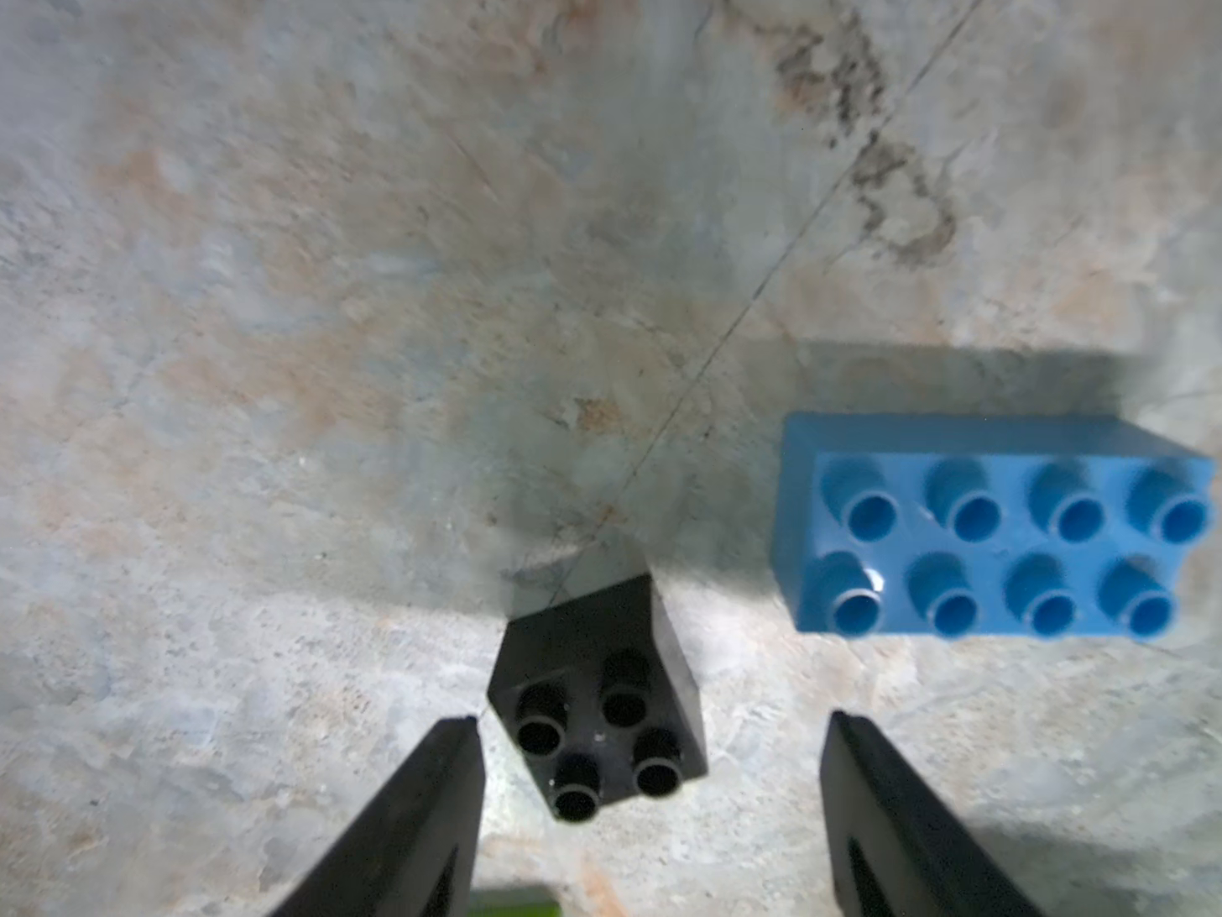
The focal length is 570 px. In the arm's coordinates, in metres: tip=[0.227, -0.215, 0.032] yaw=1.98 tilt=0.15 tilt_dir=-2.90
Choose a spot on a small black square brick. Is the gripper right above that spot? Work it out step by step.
Small black square brick: pixel (597, 696)
Where the gripper would land: (648, 733)
Offset right in the image ≈ -0.009 m
Offset up in the image ≈ 0.004 m
Image right, in the arm's axes = (cos(yaw), sin(yaw)) = (cos(1.98), sin(1.98)) = (-0.398, 0.917)
Image up, in the arm's axes = (-sin(yaw), cos(yaw)) = (-0.917, -0.398)
Move = offset right * image right + offset up * image up = -0.009 * (-0.398, 0.917) + 0.004 * (-0.917, -0.398) = (0.000, -0.010) m
Target = tip + move = (0.227, -0.215) + (0.000, -0.010) = (0.227, -0.225) m
Distance to move = sqrt(0.000^2 + (-0.010)^2) = 0.010 m
Lined up (within 0.02 m)? 0.010 < 0.02, so yes
